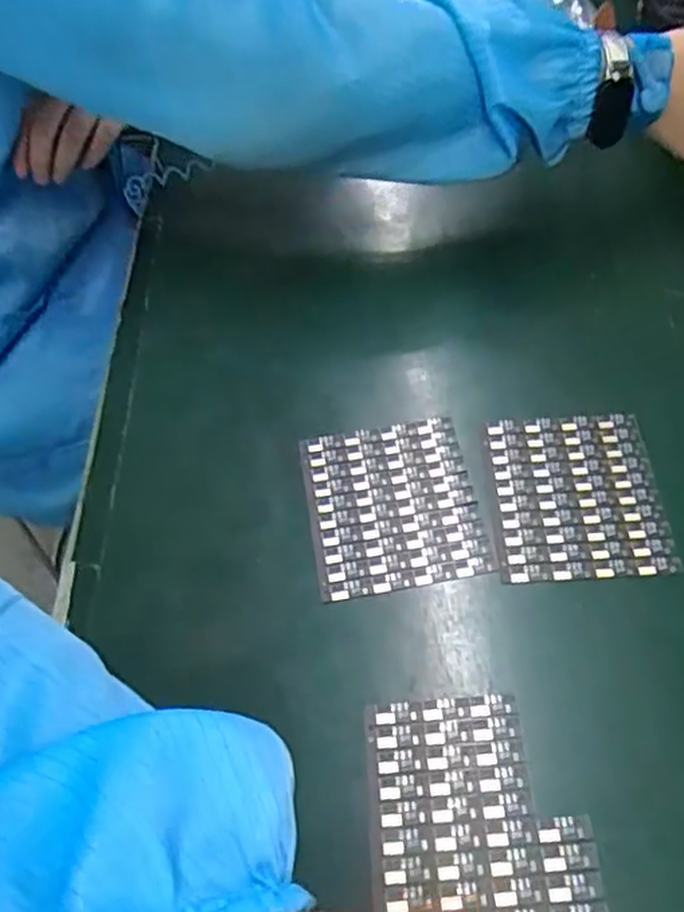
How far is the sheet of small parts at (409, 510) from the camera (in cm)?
37.5
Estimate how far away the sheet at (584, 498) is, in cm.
37.4
